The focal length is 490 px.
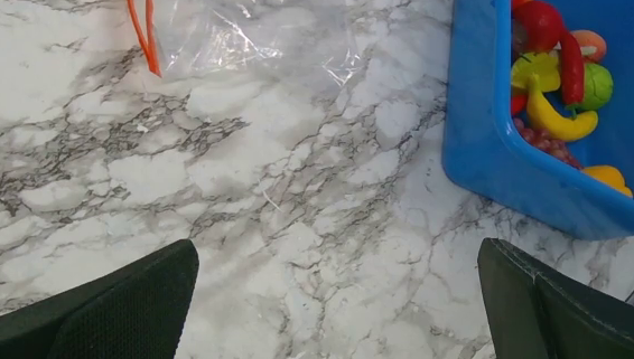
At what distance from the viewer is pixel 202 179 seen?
0.413 meters

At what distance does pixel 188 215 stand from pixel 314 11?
0.908 feet

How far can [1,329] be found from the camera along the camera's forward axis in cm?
8.5

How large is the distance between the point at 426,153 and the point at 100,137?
32.1 centimetres

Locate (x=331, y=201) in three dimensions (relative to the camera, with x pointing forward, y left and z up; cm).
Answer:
(45.7, -1.4, -2.1)

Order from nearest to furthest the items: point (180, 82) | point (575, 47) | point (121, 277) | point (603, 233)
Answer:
point (121, 277) < point (180, 82) < point (603, 233) < point (575, 47)

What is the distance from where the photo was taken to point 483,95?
0.467 metres

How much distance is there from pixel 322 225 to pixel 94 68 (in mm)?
229

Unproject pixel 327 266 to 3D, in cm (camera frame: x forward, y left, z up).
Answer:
(43.0, -1.0, -7.7)

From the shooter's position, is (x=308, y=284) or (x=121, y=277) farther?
(x=308, y=284)

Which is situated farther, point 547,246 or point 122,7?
point 547,246

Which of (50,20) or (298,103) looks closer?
(50,20)

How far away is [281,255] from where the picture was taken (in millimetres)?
416

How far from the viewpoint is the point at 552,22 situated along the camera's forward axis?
62.1 cm

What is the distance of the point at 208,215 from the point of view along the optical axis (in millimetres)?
403

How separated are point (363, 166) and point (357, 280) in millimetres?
117

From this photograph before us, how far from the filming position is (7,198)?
0.349 meters

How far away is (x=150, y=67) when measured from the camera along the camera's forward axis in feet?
1.398

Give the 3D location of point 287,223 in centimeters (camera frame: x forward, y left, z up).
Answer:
(42.9, 2.5, -3.8)

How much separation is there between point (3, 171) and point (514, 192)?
0.455 meters

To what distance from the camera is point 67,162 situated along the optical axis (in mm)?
373

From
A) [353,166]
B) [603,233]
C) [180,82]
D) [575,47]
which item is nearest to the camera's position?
[180,82]

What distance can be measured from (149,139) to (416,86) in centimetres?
30.8
